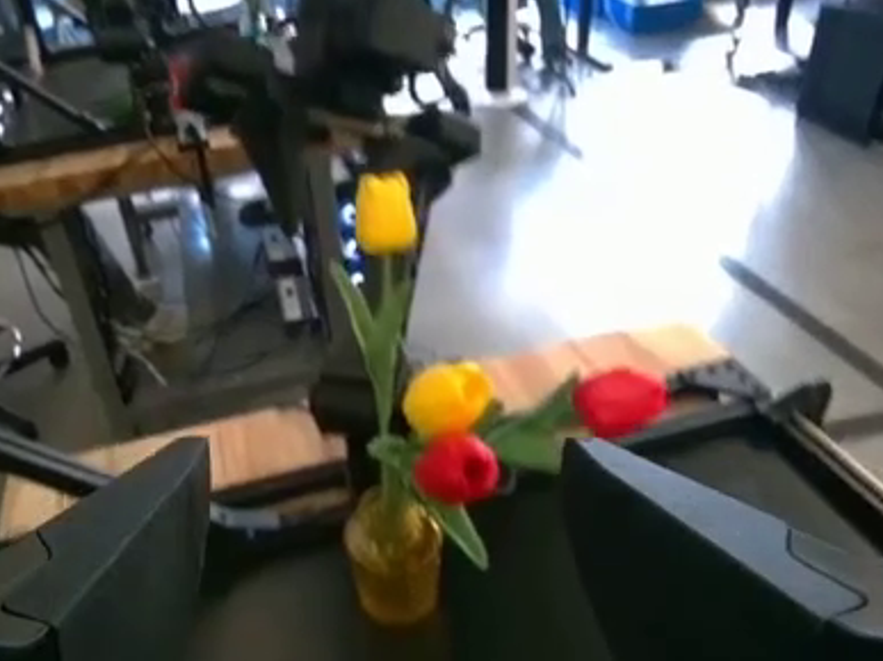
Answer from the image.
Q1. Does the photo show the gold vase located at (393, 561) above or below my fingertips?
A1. The gold vase located at (393, 561) appears below the fingertips in the photo.

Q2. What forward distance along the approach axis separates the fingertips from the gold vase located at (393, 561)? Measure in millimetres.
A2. The gold vase located at (393, 561) is 353 mm ahead.

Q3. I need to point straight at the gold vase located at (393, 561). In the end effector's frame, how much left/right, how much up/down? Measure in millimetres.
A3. The alignment correction needed for the gold vase located at (393, 561) in gripper coordinates is 32 mm to the right and 276 mm down.

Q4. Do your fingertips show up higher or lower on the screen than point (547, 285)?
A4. The fingertips are lower in the image.

